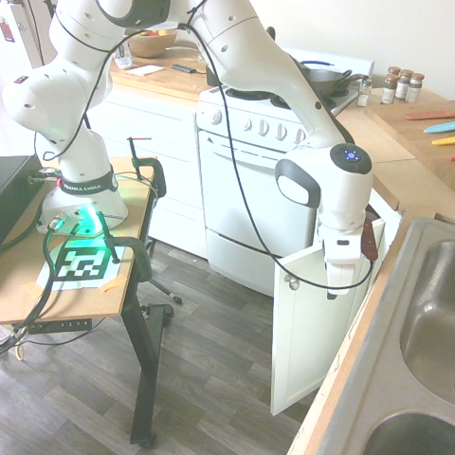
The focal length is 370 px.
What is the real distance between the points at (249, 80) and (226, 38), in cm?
7.1
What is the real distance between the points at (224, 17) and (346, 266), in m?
0.446
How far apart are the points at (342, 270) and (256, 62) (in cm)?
37.6
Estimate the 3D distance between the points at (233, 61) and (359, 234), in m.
0.357
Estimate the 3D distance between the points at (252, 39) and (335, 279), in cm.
42.0
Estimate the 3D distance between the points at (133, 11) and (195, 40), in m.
0.095
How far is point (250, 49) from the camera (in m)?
0.578
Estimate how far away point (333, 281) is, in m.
0.677
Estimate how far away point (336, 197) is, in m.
0.615
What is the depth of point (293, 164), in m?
0.638
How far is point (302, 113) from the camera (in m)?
0.702
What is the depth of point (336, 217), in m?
0.648
